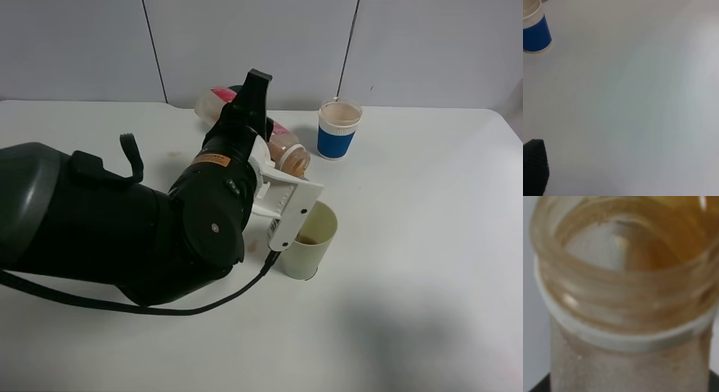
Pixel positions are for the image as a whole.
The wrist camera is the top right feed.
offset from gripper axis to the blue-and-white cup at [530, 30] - Left by 199 mm, then up by 20 mm
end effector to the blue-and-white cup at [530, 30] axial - 343 mm
